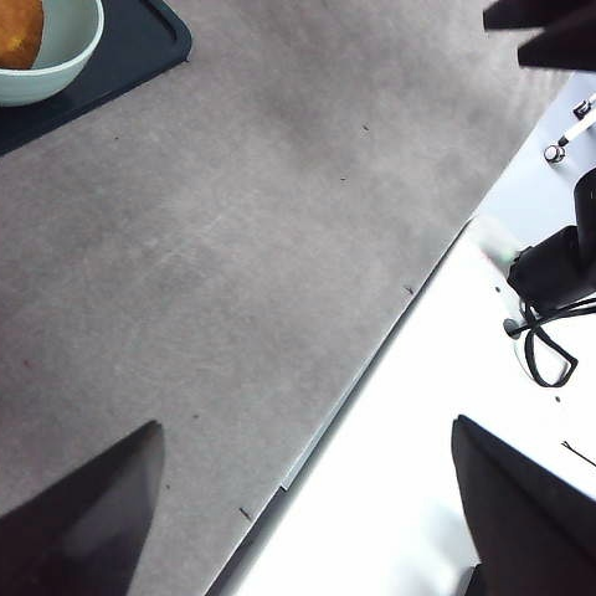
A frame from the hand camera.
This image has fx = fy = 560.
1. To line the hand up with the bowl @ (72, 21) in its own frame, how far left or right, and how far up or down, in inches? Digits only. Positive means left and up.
(5.8, 4.3)
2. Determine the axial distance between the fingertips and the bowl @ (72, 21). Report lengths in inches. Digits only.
11.1
